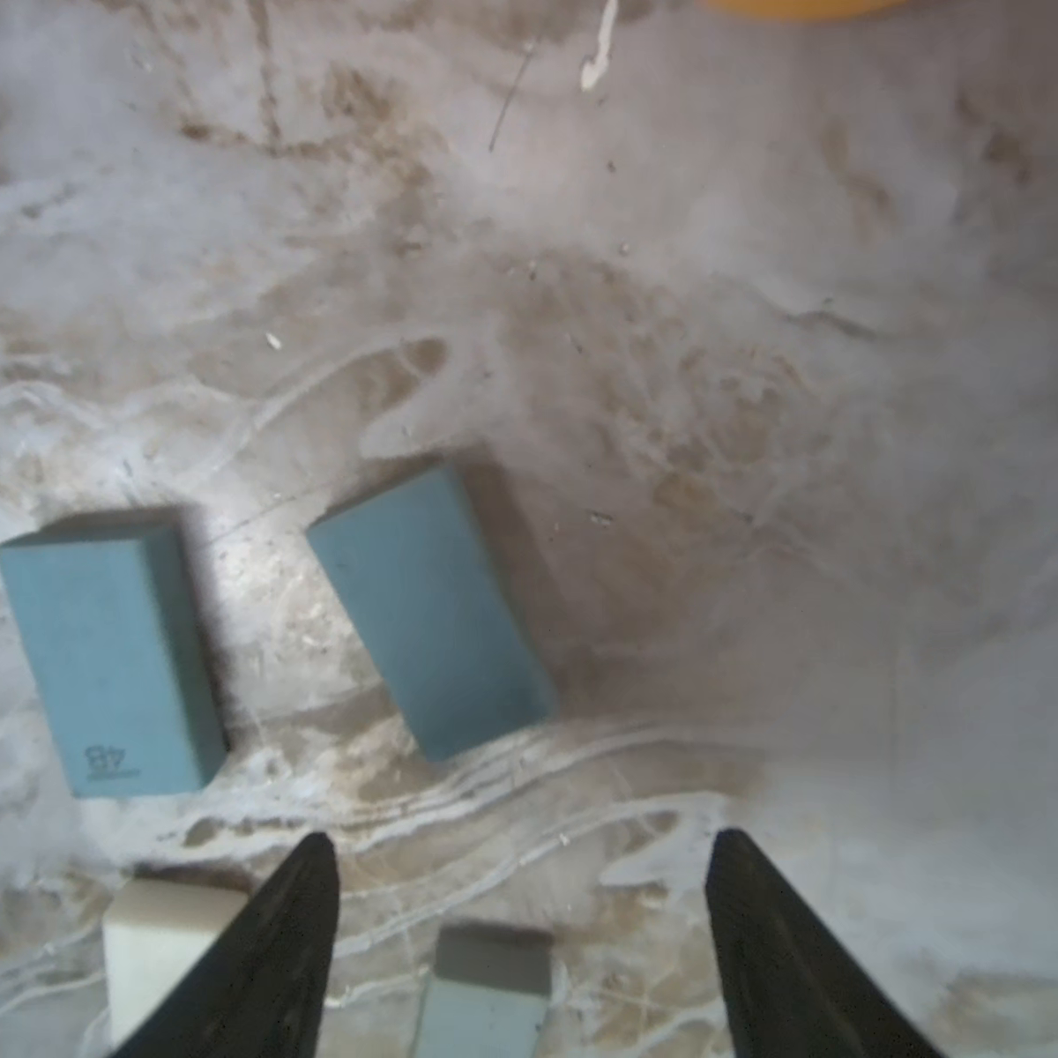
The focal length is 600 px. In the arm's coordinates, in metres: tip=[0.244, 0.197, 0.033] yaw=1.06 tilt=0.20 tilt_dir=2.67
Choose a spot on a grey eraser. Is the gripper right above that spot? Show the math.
Grey eraser: pixel (490, 979)
Spot straight below the gripper: (531, 779)
Error right in the picture ≈ -0.007 m
Error up in the picture ≈ -0.039 m
Picture right, in the arm's axes = (cos(yaw), sin(yaw)) = (cos(1.06), sin(1.06)) = (0.489, 0.872)
Picture up, in the arm's axes = (-sin(yaw), cos(yaw)) = (-0.872, 0.489)
Move = error right · picture right + error up · picture up = -0.007 · (0.489, 0.872) + (-0.039) · (-0.872, 0.489) = (0.031, -0.025) m
New position = tip + move = (0.244, 0.197) + (0.031, -0.025) = (0.275, 0.172) m
Distance to move = √(0.031² + (-0.025)²) = 0.040 m
Lined up (within 0.02 m)? 0.040 ≥ 0.02, so no
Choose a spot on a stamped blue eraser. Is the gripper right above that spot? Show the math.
Stamped blue eraser: pixel (112, 651)
Spot straight below the gripper: (531, 779)
Error right in the picture ≈ -0.067 m
Error up in the picture ≈ 0.030 m
Picture right, in the arm's axes = (cos(yaw), sin(yaw)) = (cos(1.06), sin(1.06)) = (0.489, 0.872)
Picture up, in the arm's axes = (-sin(yaw), cos(yaw)) = (-0.872, 0.489)
Move = error right · picture right + error up · picture up = -0.067 · (0.489, 0.872) + 0.030 · (-0.872, 0.489) = (-0.059, -0.044) m
New position = tip + move = (0.244, 0.197) + (-0.059, -0.044) = (0.185, 0.153) m
Distance to move = √((-0.059)² + (-0.044)²) = 0.074 m
Lined up (within 0.02 m)? 0.074 ≥ 0.02, so no
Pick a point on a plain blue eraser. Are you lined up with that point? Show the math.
Plain blue eraser: pixel (435, 607)
Spot straight below the gripper: (531, 779)
Error right in the picture ≈ -0.015 m
Error up in the picture ≈ 0.037 m
Picture right, in the arm's axes = (cos(yaw), sin(yaw)) = (cos(1.06), sin(1.06)) = (0.489, 0.872)
Picture up, in the arm's axes = (-sin(yaw), cos(yaw)) = (-0.872, 0.489)
Move = error right · picture right + error up · picture up = -0.015 · (0.489, 0.872) + 0.037 · (-0.872, 0.489) = (-0.040, 0.005) m
New position = tip + move = (0.244, 0.197) + (-0.040, 0.005) = (0.204, 0.202) m
Distance to move = √((-0.040)² + 0.005²) = 0.040 m
Lined up (within 0.02 m)? 0.040 ≥ 0.02, so no
